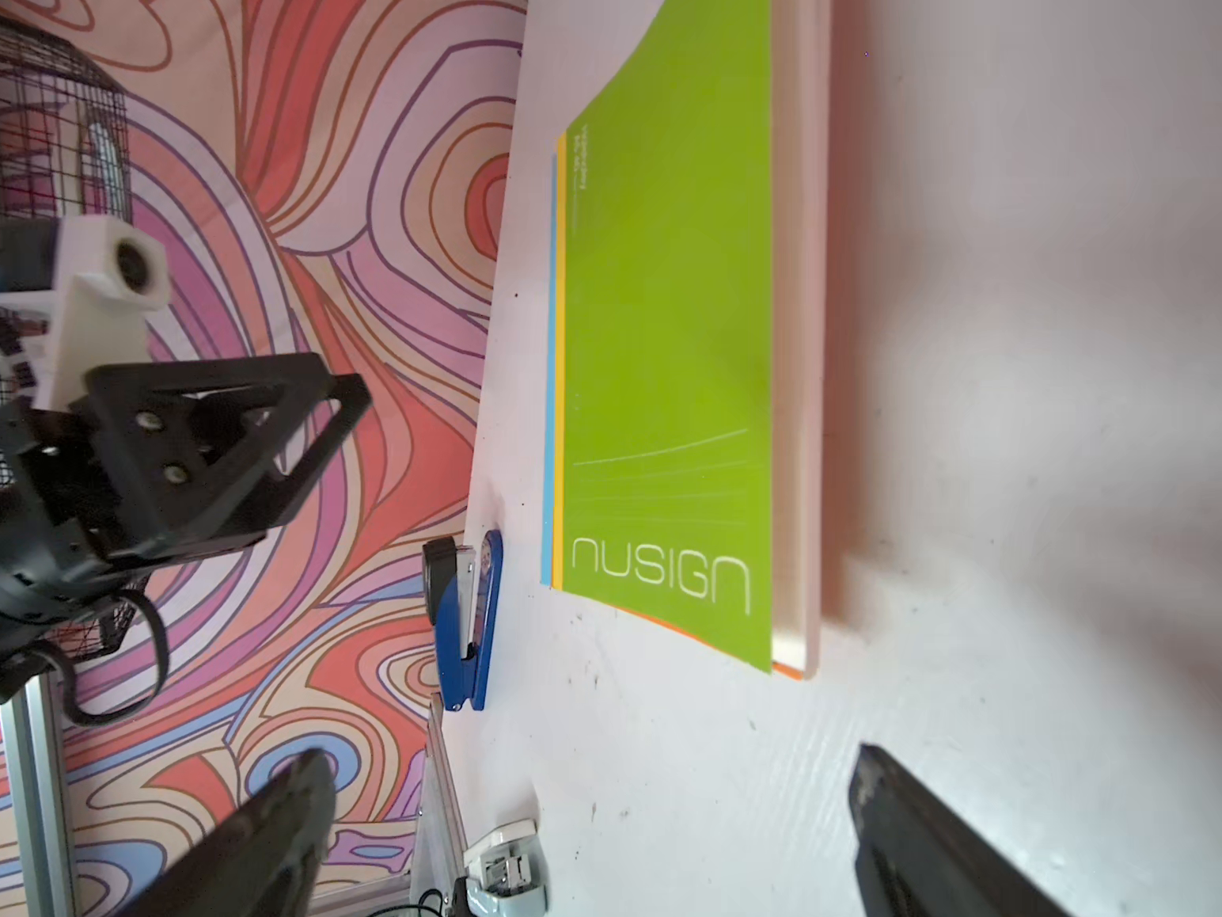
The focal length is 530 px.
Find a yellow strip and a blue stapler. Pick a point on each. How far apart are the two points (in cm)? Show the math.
Yellow strip: at (559, 393), depth ≈ 27.4 cm
Blue stapler: at (464, 628), depth ≈ 45.1 cm
Difference in the image plane ≈ 18.5 cm
Depth difference = 45.1 - 27.4 = 17.7 cm
Distance = √(difference in the image plane² + depth difference²) = √(18.5² + 17.7²) = 25.6 cm
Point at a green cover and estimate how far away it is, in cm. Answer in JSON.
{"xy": [658, 483], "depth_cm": 18.8}
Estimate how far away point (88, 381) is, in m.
0.205
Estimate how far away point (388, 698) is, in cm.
64.8
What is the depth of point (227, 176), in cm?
44.9
